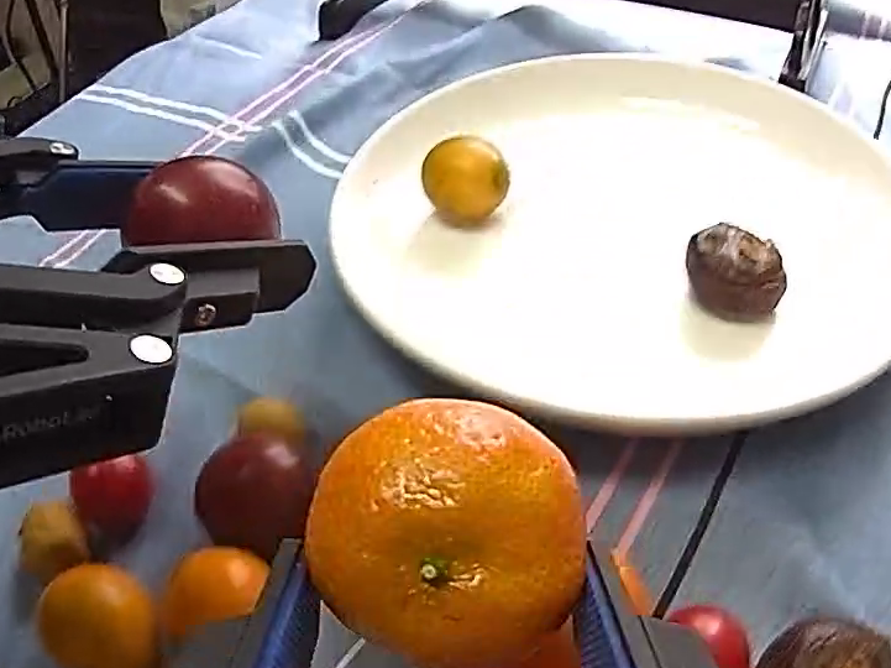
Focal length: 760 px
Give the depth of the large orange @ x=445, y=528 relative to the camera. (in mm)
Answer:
Approximately 101 millimeters.
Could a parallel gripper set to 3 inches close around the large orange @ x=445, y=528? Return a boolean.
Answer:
True
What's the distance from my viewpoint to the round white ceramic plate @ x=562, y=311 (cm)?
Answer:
29.4 centimeters from the camera.
